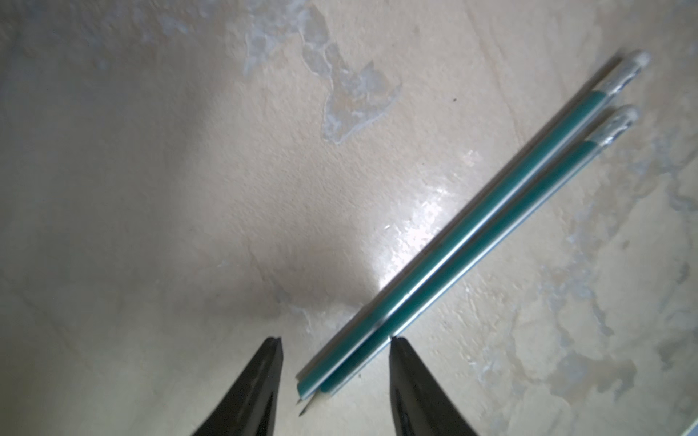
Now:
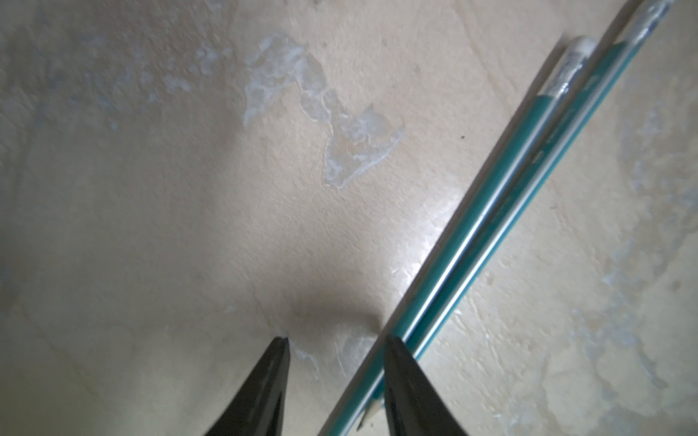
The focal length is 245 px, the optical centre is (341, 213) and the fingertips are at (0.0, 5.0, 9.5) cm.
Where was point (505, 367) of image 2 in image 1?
[481, 318]
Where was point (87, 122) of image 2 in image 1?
[71, 59]
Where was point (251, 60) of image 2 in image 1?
[253, 7]
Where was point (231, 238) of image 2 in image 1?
[227, 190]
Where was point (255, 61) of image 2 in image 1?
[257, 8]
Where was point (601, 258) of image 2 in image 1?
[567, 219]
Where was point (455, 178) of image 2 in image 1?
[446, 140]
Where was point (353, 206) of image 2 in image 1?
[349, 162]
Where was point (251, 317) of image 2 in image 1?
[246, 271]
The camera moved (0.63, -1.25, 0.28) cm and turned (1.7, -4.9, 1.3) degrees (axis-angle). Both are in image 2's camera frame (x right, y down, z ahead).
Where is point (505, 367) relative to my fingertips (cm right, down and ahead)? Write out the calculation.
Match in image 1: (481, 318)
Lens distortion: small
With the camera's turn undone = (481, 318) rotated by (-1.7, 4.9, -1.3) degrees = (515, 329)
Parallax in y = 329 - 367 = -38 px
Pixels from centre = 329 - 213 = 116 px
Depth = (focal length * move down - pixels from centre * move ahead) / parallax = (245 * (-1.25) - 116 * 0.28) / (-38) = (-306.25 - 32.48) / (-38) = -338.73 / (-38) = 8.9 cm
Right of the camera ~ 6.0 cm
Down from the camera ~ 5.3 cm
Offset = (right, down, depth) - fingertips = (6.0, 5.3, 8.9) - (0.0, 5.0, 9.5) = (6.0, 0.3, -0.6) cm
Is that point where the fingertips would close? no
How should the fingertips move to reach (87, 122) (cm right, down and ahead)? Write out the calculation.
Match in image 1: (71, 59)
Lens distortion: small
With the camera's turn undone = (71, 59) rotated by (-1.7, 4.9, -1.3) degrees = (114, 86)
Parallax in y = 86 - 122 = -36 px
Pixels from centre = 86 - 213 = -127 px
Depth = (focal length * move down - pixels from centre * move ahead) / parallax = (245 * (-1.25) - (-127) * 0.28) / (-36) = (-306.25 - (-35.56)) / (-36) = -270.69 / (-36) = 7.5 cm
Right of the camera ~ -7.8 cm
Down from the camera ~ -2.6 cm
Offset = (right, down, depth) - fingertips = (-7.8, -2.6, 7.5) - (0.0, 5.0, 9.5) = (-7.8, -7.6, -2.0) cm
Is that point where the fingertips would close? no
